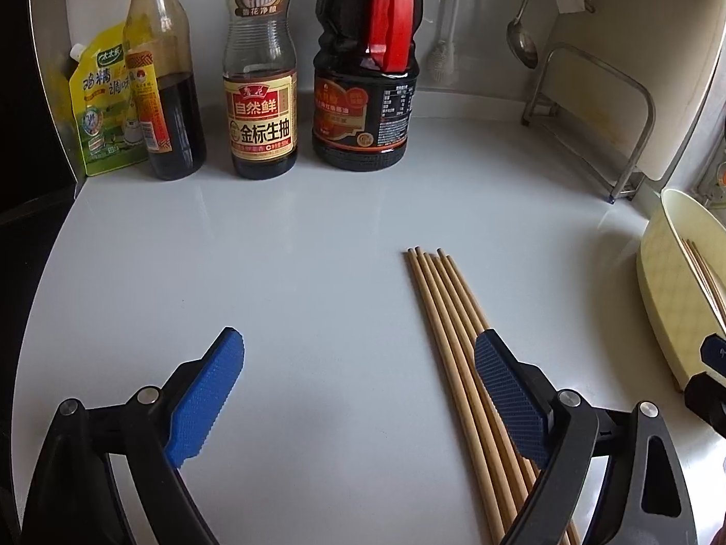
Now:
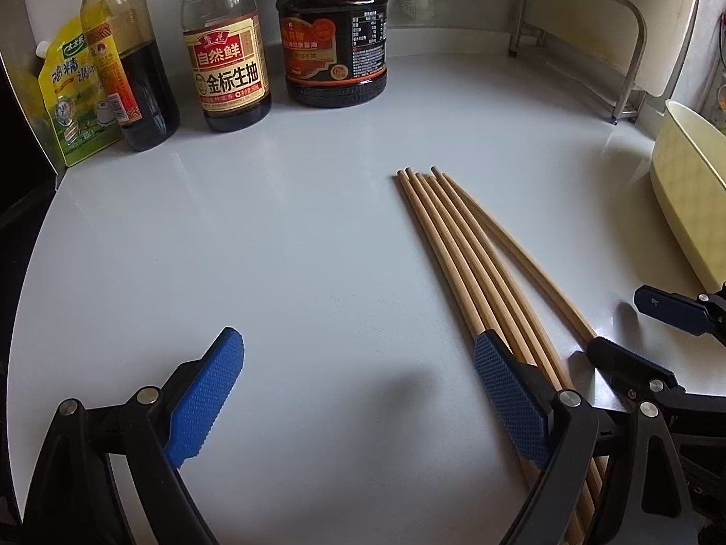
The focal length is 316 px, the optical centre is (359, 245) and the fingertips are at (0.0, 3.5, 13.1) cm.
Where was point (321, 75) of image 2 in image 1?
[348, 140]
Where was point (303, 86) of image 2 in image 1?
[329, 145]
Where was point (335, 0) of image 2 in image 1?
[371, 71]
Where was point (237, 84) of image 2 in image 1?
[268, 137]
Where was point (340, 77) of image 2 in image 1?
[365, 144]
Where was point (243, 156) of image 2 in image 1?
[264, 205]
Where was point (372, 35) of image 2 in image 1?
[400, 108]
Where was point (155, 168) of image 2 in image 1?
[177, 198]
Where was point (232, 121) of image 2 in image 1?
[258, 170]
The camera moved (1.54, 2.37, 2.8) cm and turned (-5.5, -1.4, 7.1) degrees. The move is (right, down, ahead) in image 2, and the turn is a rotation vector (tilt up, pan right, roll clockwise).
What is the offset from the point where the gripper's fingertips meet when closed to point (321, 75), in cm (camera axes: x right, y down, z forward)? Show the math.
In image 1: (348, 140)
Lens distortion: too large to triangulate
Depth ≈ 24.6 cm
Right of the camera ≈ -3.3 cm
Down from the camera ≈ -14.7 cm
From the fingertips = (right, down, depth) - fingertips = (-3.3, -14.7, 24.6) - (0.0, 3.5, 13.1) = (-3.3, -18.2, 11.5) cm
Between the fingers? no
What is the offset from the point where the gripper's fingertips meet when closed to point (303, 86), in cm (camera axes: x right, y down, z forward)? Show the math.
In image 1: (329, 145)
Lens distortion: too large to triangulate
Depth ≈ 25.8 cm
Right of the camera ≈ -5.1 cm
Down from the camera ≈ -14.4 cm
From the fingertips = (right, down, depth) - fingertips = (-5.1, -14.4, 25.8) - (0.0, 3.5, 13.1) = (-5.1, -17.9, 12.7) cm
Between the fingers? no
